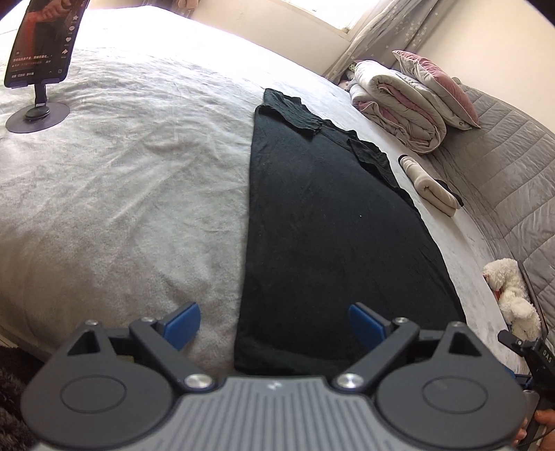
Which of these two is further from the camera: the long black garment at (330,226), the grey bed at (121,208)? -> The long black garment
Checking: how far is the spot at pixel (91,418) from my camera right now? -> Around 1.5 inches
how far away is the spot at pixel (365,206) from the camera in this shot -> Around 14.0 inches
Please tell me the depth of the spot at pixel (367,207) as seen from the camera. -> Around 14.1 inches
